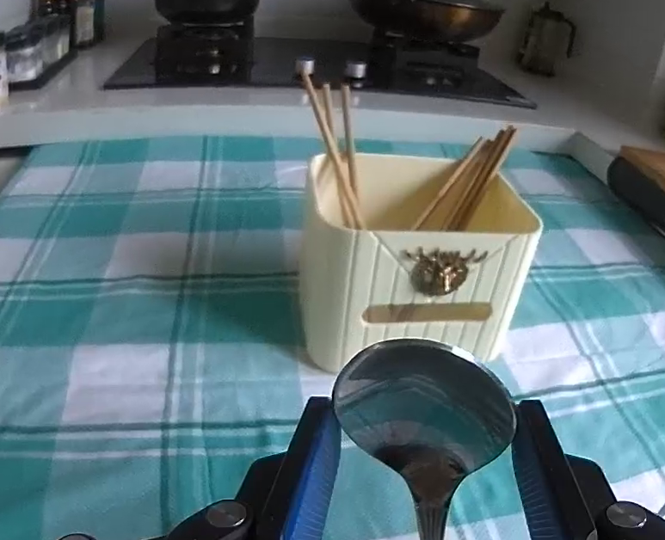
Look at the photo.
Let me check the distance from pixel (258, 497) to pixel (437, 307). [centimetres] Leave out the unit.
=> 30.1
Depth comparison between pixel (130, 27) and pixel (110, 527): which is farther?
=> pixel (130, 27)
How much distance separates the camera from pixel (19, 223)? [centimetres] Leave out the unit.
=> 53.3
